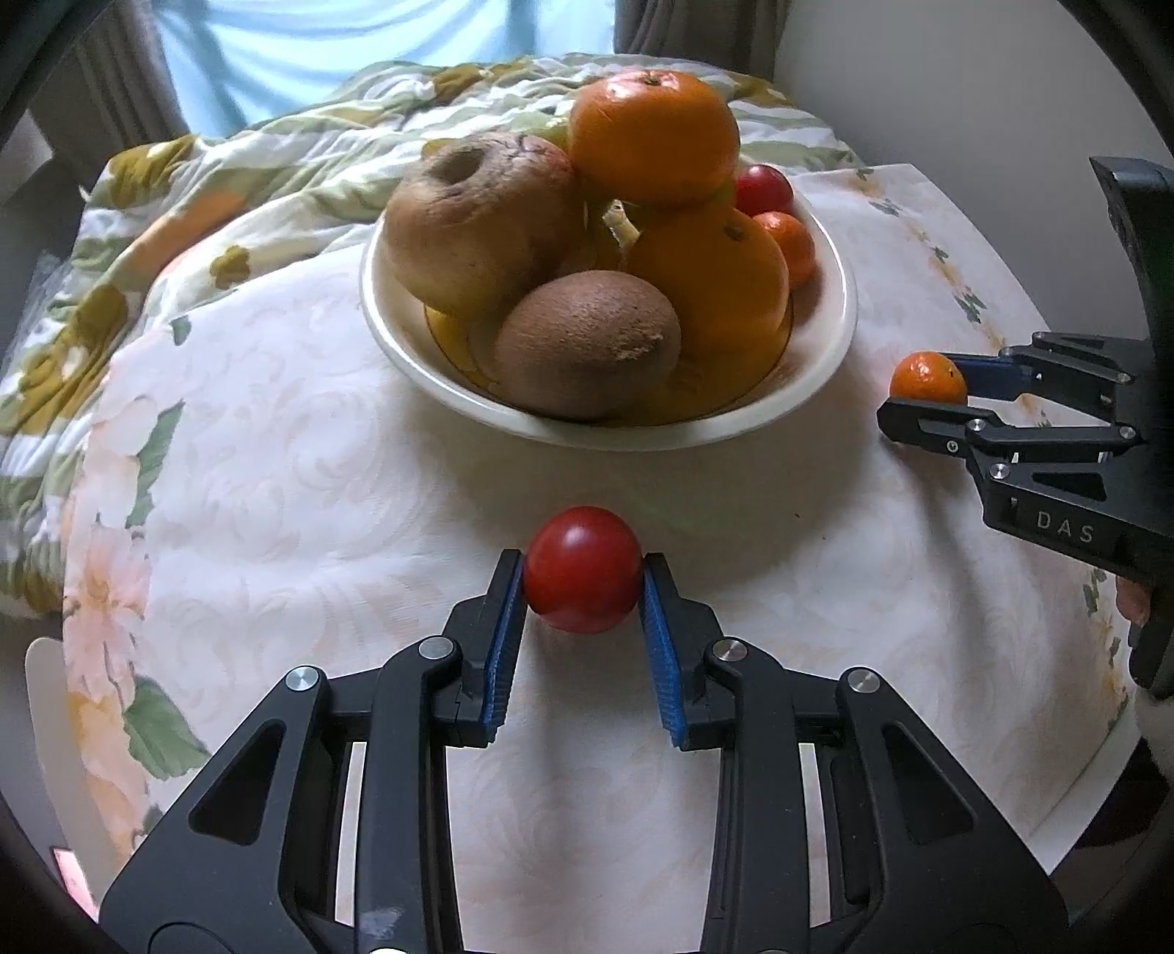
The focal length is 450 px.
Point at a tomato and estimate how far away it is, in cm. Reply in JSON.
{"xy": [585, 561], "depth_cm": 10.4}
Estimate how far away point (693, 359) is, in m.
0.149
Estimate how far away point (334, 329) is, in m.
0.179
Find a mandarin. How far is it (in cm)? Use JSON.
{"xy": [654, 137], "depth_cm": 10.7}
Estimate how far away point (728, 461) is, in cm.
15.3
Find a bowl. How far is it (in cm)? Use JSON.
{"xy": [825, 303], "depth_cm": 15.6}
